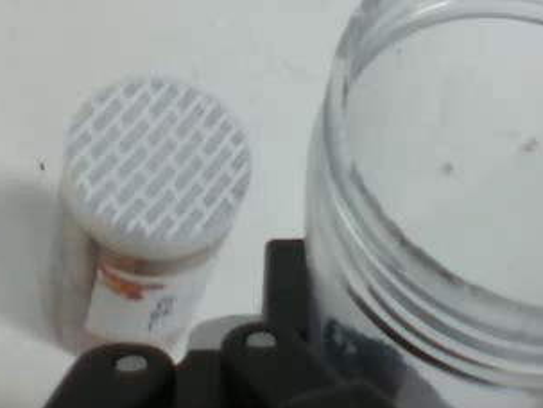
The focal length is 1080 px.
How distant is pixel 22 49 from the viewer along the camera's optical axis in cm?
52.1

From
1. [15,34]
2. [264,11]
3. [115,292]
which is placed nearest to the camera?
[115,292]

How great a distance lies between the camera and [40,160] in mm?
495

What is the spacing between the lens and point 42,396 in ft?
1.46

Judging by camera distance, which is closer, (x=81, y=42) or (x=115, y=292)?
(x=115, y=292)

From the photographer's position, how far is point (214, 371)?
0.15 metres

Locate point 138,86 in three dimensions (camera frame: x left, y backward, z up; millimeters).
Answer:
(47, -380, 41)

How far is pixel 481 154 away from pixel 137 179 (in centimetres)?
19.3

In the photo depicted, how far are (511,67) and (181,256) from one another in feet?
0.67

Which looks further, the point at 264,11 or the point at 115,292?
the point at 264,11

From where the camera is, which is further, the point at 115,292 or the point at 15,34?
the point at 15,34

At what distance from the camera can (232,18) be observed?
1.841 feet

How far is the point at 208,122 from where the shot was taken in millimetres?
381

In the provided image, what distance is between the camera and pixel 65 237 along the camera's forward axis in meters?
0.39

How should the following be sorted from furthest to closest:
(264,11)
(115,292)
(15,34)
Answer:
(264,11), (15,34), (115,292)

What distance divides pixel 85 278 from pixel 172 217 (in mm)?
54

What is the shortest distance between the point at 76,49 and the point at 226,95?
0.08 meters

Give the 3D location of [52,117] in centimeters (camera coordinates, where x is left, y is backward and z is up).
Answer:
(10.2, -50.8, 4.1)

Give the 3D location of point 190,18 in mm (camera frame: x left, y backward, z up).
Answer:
(41, -555, 96)

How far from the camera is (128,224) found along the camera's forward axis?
0.35 meters

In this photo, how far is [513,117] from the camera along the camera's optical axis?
7.35 inches

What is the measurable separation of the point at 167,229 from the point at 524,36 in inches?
7.70

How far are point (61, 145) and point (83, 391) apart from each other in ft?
1.24
